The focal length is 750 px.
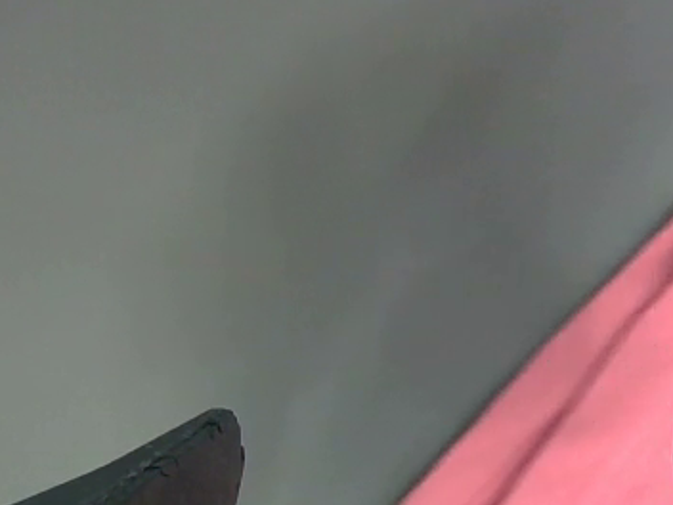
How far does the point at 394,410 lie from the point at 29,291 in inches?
3.71

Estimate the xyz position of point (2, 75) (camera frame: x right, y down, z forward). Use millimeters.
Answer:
(-79, -42, 197)

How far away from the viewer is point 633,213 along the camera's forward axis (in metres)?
0.181

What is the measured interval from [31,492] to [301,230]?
94 mm

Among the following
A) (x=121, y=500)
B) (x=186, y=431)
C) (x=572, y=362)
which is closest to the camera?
(x=121, y=500)

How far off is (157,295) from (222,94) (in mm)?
52

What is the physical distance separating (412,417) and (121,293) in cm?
7.8

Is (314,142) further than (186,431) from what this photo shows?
Yes

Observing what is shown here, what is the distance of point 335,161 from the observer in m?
0.189

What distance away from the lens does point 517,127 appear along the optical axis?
185 millimetres

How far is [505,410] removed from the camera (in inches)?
7.16

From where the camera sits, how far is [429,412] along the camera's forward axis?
0.185 metres

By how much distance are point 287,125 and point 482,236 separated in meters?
0.055

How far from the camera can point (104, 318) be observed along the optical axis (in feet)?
0.634

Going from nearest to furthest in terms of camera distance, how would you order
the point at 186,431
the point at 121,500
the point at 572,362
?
1. the point at 121,500
2. the point at 186,431
3. the point at 572,362

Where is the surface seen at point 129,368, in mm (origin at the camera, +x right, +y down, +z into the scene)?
(-51, 29, 192)

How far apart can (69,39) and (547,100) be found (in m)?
0.117

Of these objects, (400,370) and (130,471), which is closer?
(130,471)

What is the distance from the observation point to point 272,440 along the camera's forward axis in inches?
7.43

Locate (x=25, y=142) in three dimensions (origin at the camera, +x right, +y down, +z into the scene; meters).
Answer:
(-0.074, -0.026, 0.196)

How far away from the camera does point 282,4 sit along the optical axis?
0.627ft

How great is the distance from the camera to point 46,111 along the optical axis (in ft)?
0.642

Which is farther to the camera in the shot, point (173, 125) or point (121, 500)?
point (173, 125)
